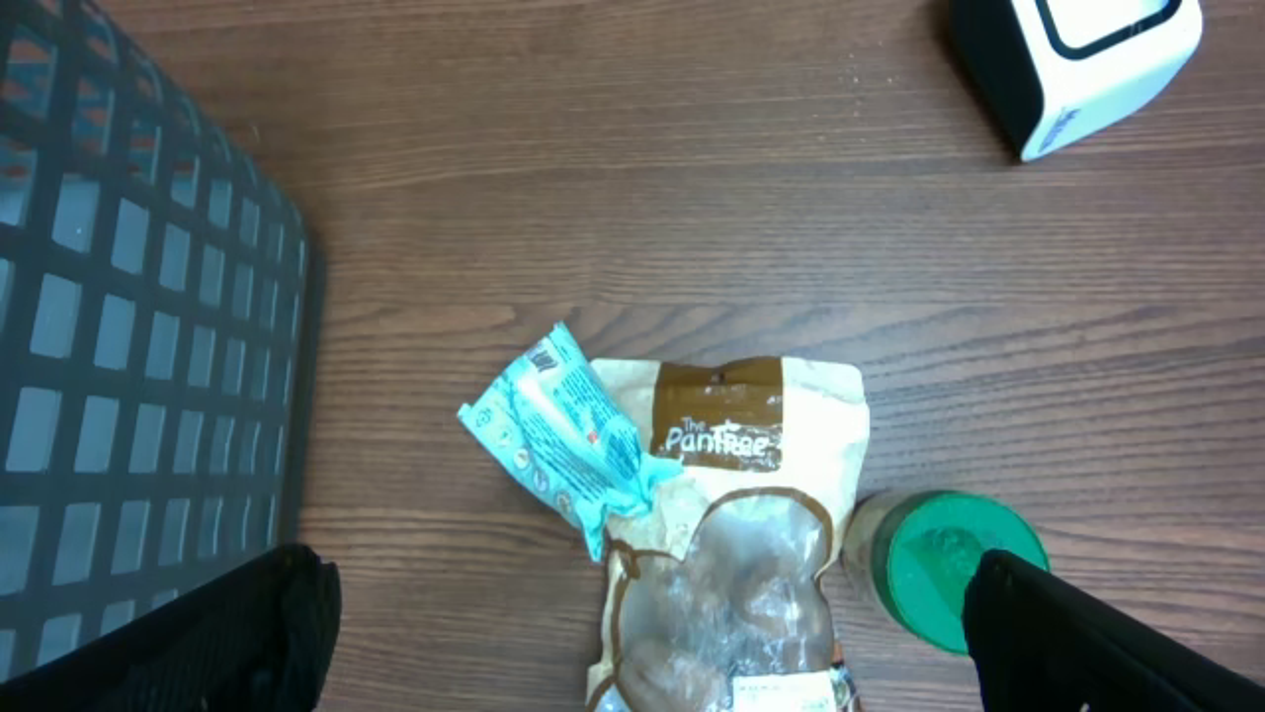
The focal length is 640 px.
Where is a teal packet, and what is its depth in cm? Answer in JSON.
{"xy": [546, 422], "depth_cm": 33.5}
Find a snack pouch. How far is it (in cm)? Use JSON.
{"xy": [718, 629], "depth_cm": 31.1}
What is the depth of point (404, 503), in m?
0.373
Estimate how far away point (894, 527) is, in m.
0.271
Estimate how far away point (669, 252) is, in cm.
38.7
